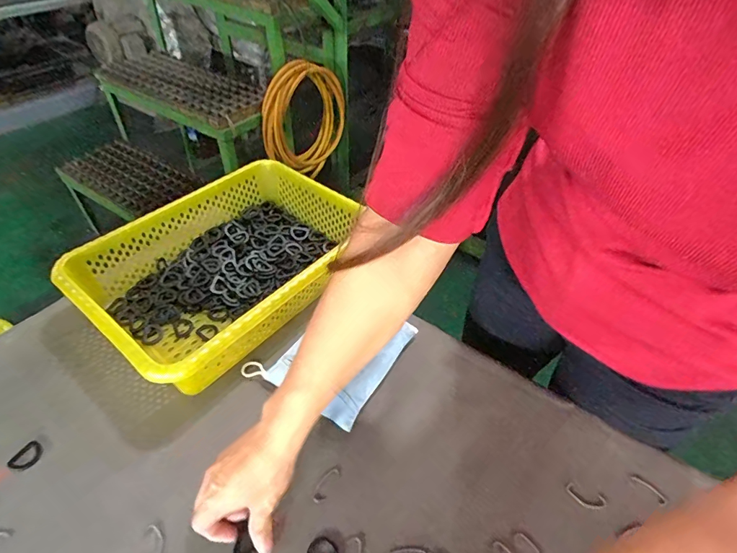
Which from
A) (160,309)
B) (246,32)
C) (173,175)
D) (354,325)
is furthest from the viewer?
(246,32)

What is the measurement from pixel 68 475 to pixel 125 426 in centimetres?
6.2

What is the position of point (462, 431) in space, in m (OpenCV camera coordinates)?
(0.104, 0.170, 0.457)

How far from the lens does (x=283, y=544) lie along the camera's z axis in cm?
38.0

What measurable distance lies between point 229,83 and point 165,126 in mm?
767

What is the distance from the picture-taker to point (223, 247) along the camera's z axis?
0.636m

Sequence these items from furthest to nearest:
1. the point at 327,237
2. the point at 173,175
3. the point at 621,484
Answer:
the point at 173,175 > the point at 327,237 > the point at 621,484

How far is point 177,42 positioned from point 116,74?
2.743ft

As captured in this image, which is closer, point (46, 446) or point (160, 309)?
point (46, 446)

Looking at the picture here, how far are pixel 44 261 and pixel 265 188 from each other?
1454 millimetres

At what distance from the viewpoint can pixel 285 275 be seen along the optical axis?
1.999 ft

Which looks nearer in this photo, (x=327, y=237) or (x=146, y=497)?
(x=146, y=497)

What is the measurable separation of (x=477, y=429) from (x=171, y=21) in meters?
2.331

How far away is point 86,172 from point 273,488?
142.3 cm

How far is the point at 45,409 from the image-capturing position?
46.5cm

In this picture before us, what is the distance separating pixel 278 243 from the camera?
647 mm

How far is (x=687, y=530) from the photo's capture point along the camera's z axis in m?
0.231

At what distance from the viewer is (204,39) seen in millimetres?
2287

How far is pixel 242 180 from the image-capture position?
676 millimetres

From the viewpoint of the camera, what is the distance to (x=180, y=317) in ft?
1.819

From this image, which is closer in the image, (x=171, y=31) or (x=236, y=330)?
(x=236, y=330)

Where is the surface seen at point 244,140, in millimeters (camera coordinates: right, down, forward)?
(-399, -436, 1334)

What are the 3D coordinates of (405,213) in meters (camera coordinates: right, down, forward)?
(0.026, -0.045, 0.294)
